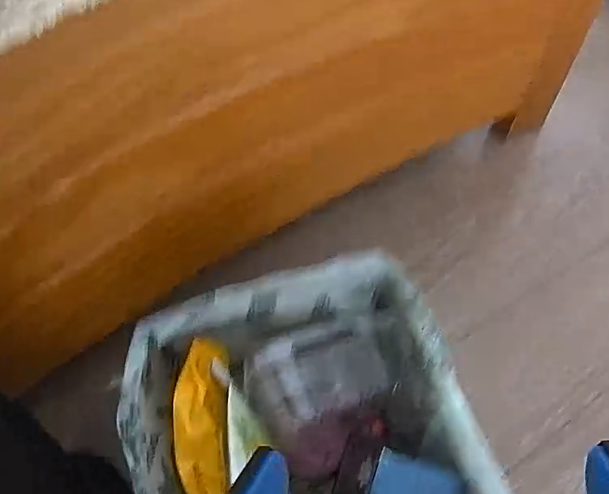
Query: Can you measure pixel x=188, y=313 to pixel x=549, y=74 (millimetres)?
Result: 488 mm.
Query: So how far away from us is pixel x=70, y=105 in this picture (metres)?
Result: 0.273 m.
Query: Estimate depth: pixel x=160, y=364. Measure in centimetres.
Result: 33.9 cm.
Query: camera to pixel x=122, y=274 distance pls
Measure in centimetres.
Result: 43.0 cm.
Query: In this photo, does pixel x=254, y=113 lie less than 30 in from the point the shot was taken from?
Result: Yes.
